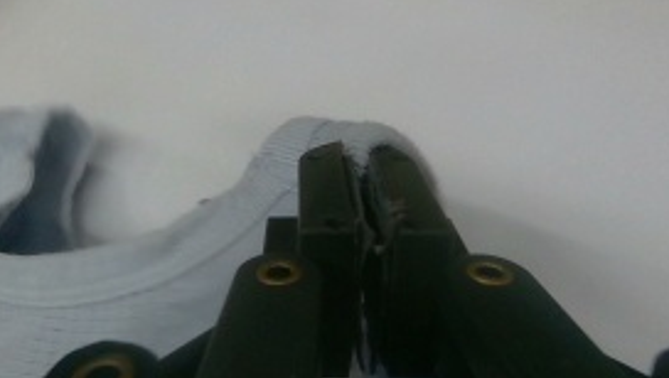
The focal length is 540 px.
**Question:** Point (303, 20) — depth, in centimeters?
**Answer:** 27.9 cm.

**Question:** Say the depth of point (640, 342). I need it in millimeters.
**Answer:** 182 mm.

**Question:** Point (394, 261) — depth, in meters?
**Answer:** 0.078 m.

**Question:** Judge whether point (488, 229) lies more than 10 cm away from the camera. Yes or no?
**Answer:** Yes.

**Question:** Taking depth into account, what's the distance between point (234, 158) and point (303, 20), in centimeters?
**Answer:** 9.0 cm.

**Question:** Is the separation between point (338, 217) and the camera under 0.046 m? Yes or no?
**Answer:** No.

